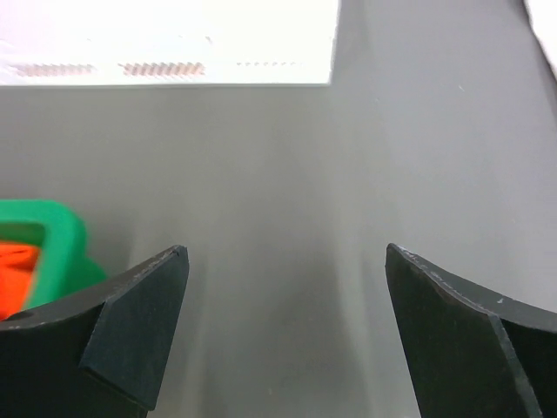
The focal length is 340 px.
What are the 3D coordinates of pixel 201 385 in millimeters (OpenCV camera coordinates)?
(-42, 90, 172)

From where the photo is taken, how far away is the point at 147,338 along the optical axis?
4.21 inches

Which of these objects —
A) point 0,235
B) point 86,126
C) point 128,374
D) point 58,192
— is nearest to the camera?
point 128,374

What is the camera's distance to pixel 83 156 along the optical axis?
9.49 inches

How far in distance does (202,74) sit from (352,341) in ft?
0.690

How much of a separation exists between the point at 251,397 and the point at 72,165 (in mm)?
195

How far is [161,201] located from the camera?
0.726 ft

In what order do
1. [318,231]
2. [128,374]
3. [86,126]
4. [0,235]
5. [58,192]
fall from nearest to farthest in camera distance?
[128,374], [0,235], [318,231], [58,192], [86,126]

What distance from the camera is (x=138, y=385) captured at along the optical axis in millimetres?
101

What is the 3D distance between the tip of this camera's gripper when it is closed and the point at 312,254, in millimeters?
55

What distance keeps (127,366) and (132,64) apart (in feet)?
0.737

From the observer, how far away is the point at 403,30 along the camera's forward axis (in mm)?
289

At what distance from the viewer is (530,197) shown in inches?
8.36

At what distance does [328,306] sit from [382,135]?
0.125m

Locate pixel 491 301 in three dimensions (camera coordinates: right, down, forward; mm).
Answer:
(52, 23, 83)

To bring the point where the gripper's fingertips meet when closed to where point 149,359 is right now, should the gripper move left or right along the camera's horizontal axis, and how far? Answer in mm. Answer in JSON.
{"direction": "left", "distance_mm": 44}

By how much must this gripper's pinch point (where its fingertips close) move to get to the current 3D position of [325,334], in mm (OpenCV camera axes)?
(22, 48, 32)

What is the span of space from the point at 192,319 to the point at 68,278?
0.072m

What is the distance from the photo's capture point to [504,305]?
81 millimetres

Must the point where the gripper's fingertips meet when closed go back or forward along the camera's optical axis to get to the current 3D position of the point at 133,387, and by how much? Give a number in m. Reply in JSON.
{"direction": "back", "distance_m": 0.051}

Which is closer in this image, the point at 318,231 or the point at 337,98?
the point at 318,231

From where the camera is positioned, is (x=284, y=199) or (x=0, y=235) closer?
(x=0, y=235)

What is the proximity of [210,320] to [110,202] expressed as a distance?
0.343 ft

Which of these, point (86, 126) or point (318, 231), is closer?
point (318, 231)

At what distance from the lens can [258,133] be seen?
24.4 centimetres

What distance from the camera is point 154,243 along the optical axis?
20.8cm

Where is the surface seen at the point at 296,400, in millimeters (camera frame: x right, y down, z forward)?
(7, 94, 167)
